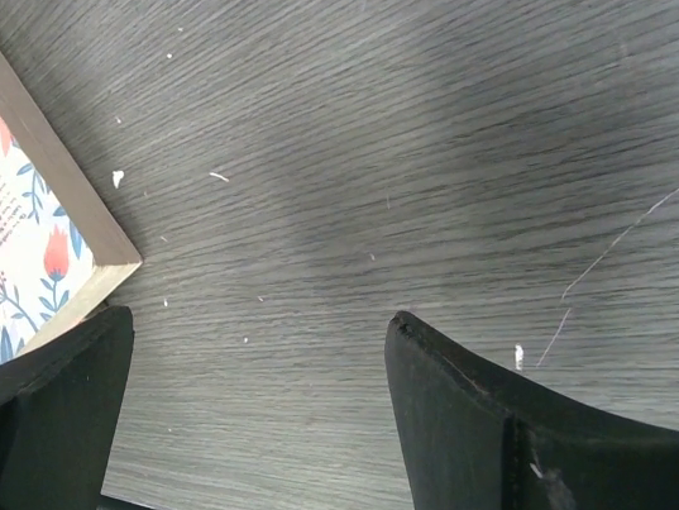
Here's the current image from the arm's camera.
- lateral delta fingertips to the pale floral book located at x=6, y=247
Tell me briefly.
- Just about 4.7 in to the left.
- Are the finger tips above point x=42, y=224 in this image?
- No.
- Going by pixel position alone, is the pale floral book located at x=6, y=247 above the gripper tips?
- Yes.
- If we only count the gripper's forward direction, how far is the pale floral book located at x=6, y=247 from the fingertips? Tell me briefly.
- Looks like 3.4 in.
